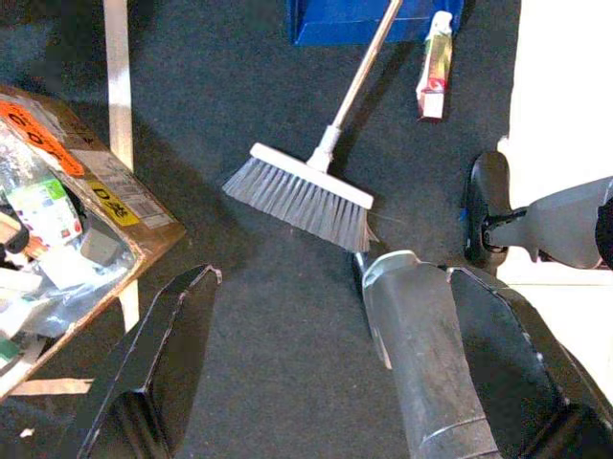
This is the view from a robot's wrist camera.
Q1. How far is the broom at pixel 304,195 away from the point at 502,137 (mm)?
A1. My estimate is 351 millimeters.

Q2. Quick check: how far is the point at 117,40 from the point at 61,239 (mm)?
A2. That's roughly 313 millimeters.

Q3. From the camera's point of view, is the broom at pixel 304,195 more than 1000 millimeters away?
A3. Nope.

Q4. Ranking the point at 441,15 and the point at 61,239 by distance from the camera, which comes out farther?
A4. the point at 441,15

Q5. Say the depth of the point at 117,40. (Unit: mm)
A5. Somewhere near 578 millimeters.

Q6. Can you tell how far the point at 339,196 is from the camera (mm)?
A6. The point at 339,196 sits about 604 millimeters away.

